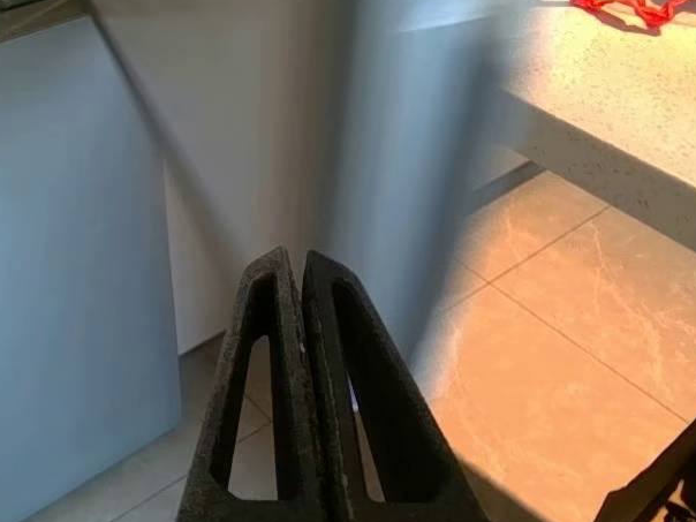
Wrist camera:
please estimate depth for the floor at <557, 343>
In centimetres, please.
Around 151.2 cm.
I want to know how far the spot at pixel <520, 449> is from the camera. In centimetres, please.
It's 133.2 cm away.
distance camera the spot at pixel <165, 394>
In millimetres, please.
I'd say 1182 mm.
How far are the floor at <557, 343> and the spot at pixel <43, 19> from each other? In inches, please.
Around 44.7 in, point to point.
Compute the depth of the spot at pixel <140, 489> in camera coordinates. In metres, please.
Maybe 1.190 m.
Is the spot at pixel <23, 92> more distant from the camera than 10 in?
yes
